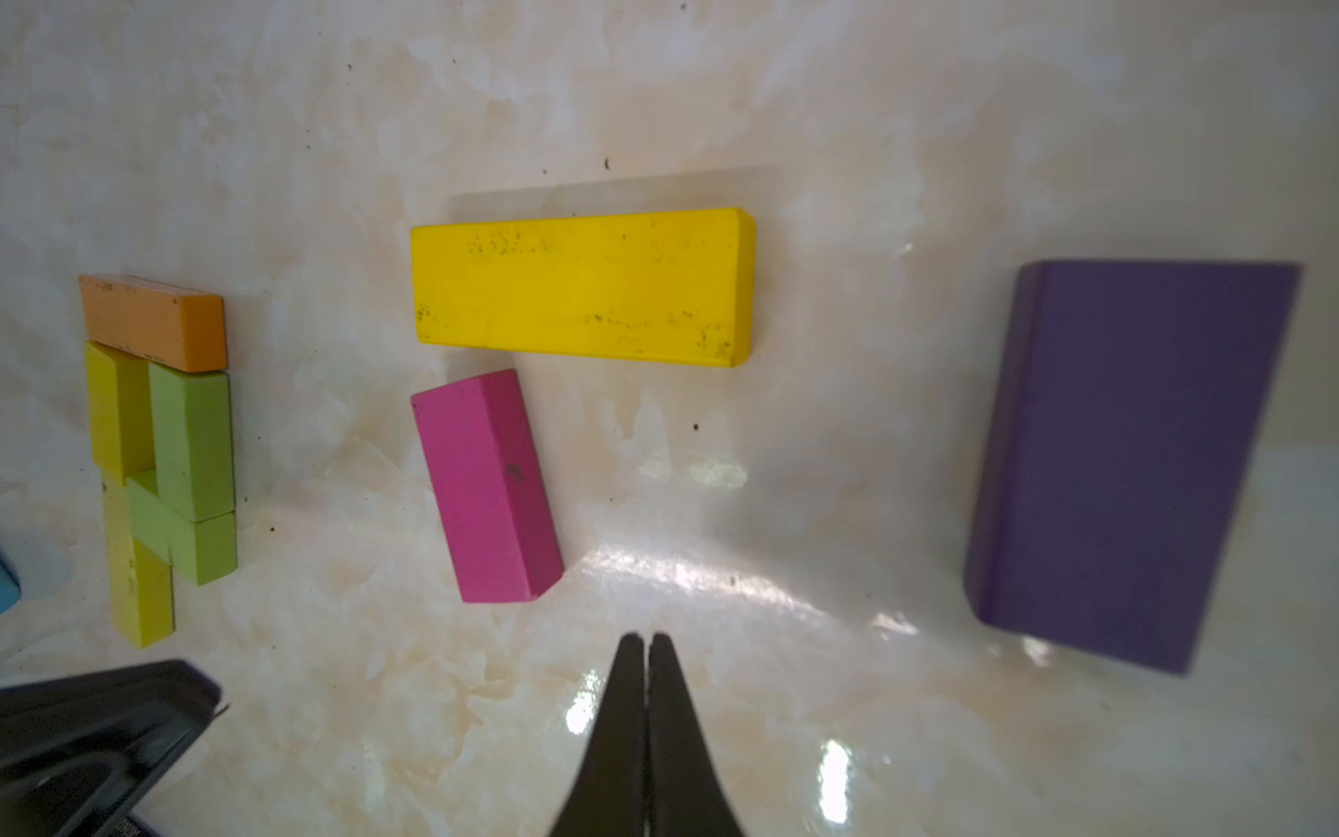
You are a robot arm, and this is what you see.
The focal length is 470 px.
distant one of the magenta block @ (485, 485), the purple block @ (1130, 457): magenta block
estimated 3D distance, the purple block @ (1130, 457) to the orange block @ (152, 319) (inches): 12
